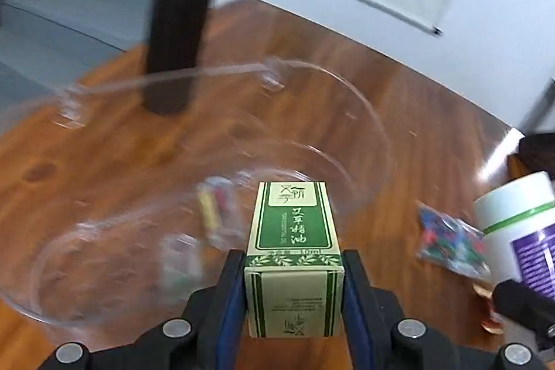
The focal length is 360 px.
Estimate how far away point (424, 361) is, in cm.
6.5
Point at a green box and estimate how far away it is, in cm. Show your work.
Position in the image: (295, 271)
Opposite edges: (246, 259), (341, 259)
Apparent size = 341 - 246 = 95 px
True size ≈ 2.8 cm
Depth = focal length × true size / apparent size = 360 × 2.8 / 95 = 10.6 cm
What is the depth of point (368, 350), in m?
0.074
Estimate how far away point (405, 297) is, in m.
0.311
